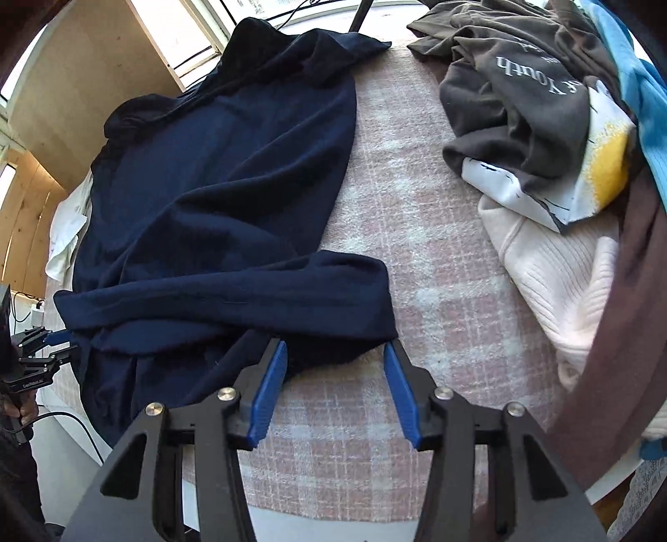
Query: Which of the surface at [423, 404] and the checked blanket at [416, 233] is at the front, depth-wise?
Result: surface at [423, 404]
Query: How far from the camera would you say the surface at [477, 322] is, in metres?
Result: 0.126
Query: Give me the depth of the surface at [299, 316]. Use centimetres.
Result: 13.2
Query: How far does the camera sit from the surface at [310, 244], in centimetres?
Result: 16.0
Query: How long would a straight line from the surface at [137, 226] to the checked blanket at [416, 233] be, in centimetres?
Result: 27.4
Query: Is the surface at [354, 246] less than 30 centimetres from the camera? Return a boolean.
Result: True
